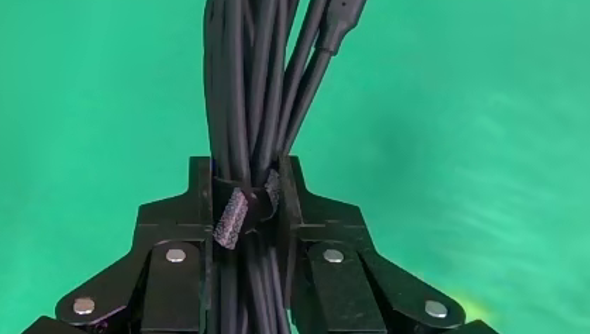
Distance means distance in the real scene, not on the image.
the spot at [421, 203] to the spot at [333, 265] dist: 16.4 centimetres.
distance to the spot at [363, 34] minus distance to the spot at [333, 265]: 15.8 centimetres.
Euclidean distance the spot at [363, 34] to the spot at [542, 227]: 11.1 centimetres.
